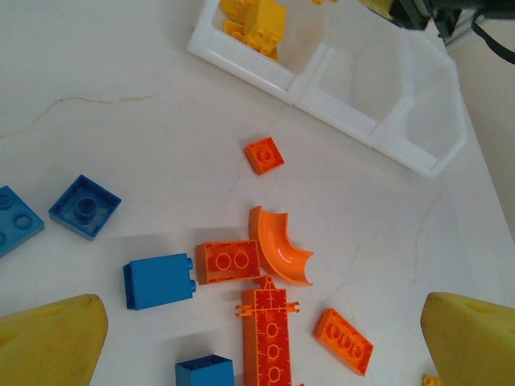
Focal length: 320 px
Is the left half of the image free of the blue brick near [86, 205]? No
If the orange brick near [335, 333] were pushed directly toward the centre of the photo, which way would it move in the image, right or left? Left
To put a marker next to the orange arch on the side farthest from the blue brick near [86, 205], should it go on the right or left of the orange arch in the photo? Right
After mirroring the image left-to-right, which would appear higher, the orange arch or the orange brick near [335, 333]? The orange arch
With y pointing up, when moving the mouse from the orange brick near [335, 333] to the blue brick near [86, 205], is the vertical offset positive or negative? Positive
